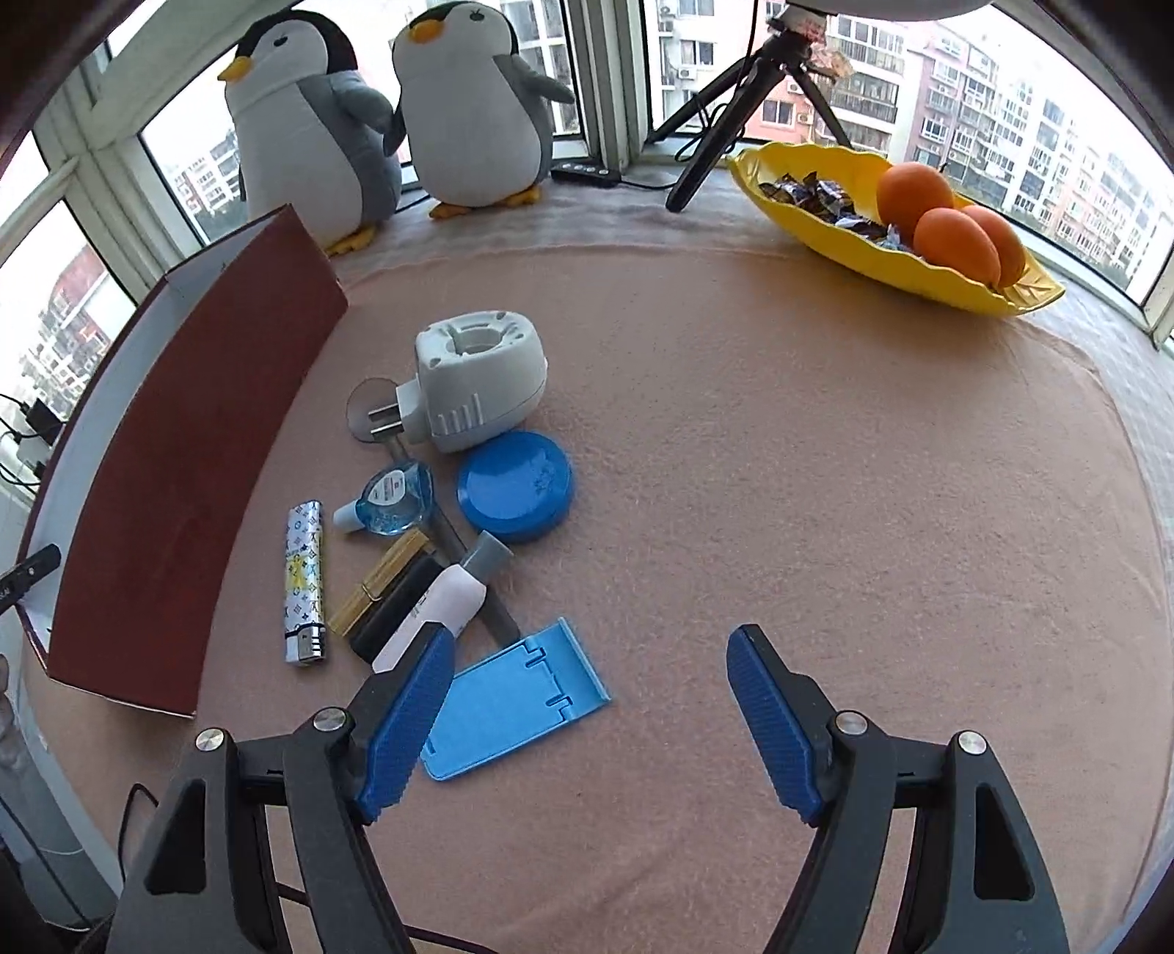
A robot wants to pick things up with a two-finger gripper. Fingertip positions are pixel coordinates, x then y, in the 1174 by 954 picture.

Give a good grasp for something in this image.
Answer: [[279, 590], [343, 574]]

